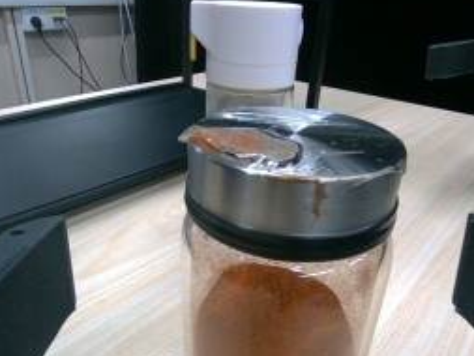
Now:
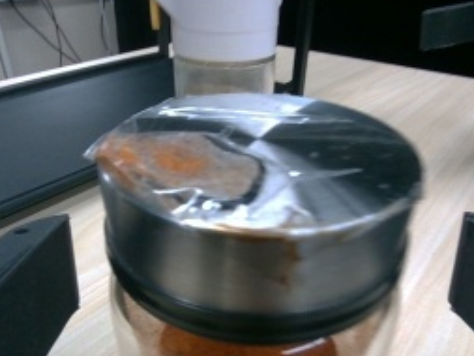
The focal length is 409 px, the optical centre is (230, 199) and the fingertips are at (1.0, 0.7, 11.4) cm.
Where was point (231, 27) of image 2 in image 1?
[257, 60]
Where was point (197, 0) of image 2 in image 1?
[231, 37]
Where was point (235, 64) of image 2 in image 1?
[259, 92]
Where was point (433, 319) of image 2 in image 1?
[428, 312]
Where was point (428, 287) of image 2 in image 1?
[424, 287]
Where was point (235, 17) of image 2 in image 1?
[261, 53]
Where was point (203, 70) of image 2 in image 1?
[231, 96]
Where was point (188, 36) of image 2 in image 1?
[220, 67]
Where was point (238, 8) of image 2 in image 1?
[264, 42]
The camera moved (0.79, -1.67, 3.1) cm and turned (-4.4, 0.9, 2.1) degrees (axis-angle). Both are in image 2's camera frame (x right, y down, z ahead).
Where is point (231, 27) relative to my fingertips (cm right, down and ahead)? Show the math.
In image 1: (257, 60)
Lens distortion: small
Corrected for the turn = (257, 60) rotated by (4.4, -0.9, -2.1) degrees = (245, 23)
Disparity in x = 245 − 231 = 14 px
Pixels from centre = 245 − 230 = 15 px
Depth = (focal length × move right − pixels from centre × move ahead) / disparity = (409 × 0.79 − 15 × 3.1) / 14 = (323.11 − 46.5) / 14 = 276.61 / 14 = 19.8 cm
Right of the camera = (x − centre x) × depth / focal length = (231 − 230) × 19.8 / 409 = 0.0 cm
Down from the camera = (y − centre y) × depth / focal length = (27 − 199) × 19.8 / 409 = -8.3 cm
Offset = (right, down, depth) − fingertips = (0.0, -8.3, 19.8) − (1.0, 0.7, 11.4) = (-1.0, -9.0, 8.4) cm
Between the fingers? no
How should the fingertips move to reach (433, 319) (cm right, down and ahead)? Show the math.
In image 1: (428, 312)
Lens distortion: small
Corrected for the turn = (428, 312) rotated by (4.4, -0.9, -2.1) degrees = (420, 271)
Disparity in y = 271 − 319 = -48 px
Pixels from centre = 271 − 199 = 72 px
Depth = (focal length × move down − pixels from centre × move ahead) / disparity = (409 × (-1.67) − 72 × 3.1) / (-48) = (-683.03 − 223.2) / (-48) = -906.23 / (-48) = 18.9 cm
Right of the camera = (x − centre x) × depth / focal length = (433 − 230) × 18.9 / 409 = 9.4 cm
Down from the camera = (y − centre y) × depth / focal length = (319 − 199) × 18.9 / 409 = 5.5 cm
Offset = (right, down, depth) − fingertips = (9.4, 5.5, 18.9) − (1.0, 0.7, 11.4) = (8.4, 4.8, 7.5) cm
Between the fingers? no
